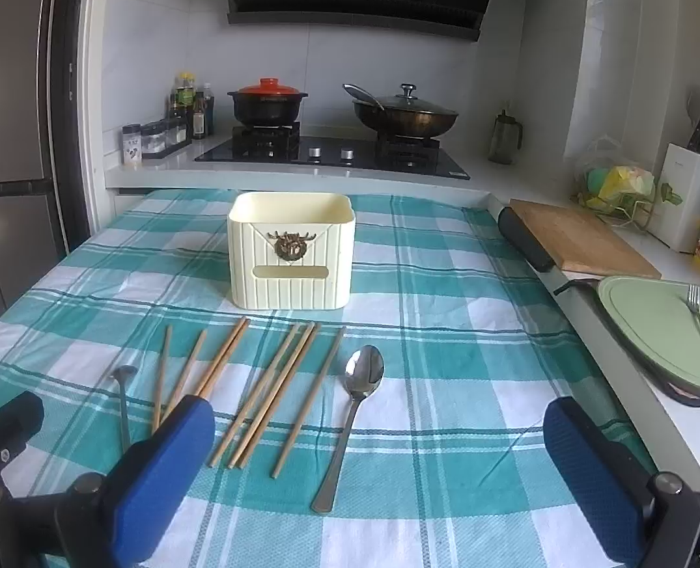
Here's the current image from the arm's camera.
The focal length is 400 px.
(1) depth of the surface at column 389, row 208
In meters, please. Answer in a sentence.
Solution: Looking through the camera, the surface at column 389, row 208 is about 0.901 metres away.
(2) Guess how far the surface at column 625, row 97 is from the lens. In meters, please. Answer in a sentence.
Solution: By my estimate, the surface at column 625, row 97 is 0.831 metres from the camera.
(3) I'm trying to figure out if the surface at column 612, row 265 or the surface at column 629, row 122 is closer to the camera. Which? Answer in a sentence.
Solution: Between the surface at column 612, row 265 and the surface at column 629, row 122, the one more in the foreground is the surface at column 612, row 265.
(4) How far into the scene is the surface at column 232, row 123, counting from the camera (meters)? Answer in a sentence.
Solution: The camera's distance to the surface at column 232, row 123 comes out to 1.390 metres.
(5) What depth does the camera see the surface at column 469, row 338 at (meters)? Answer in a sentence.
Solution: The surface at column 469, row 338 is at a depth of 0.497 metres.
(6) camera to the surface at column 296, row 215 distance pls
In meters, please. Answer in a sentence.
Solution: From the viewpoint of this photo, the surface at column 296, row 215 is 0.591 metres away.
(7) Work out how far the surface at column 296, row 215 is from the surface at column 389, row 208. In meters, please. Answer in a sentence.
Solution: A string stretched from the surface at column 296, row 215 to the surface at column 389, row 208 would measure 0.360 metres.
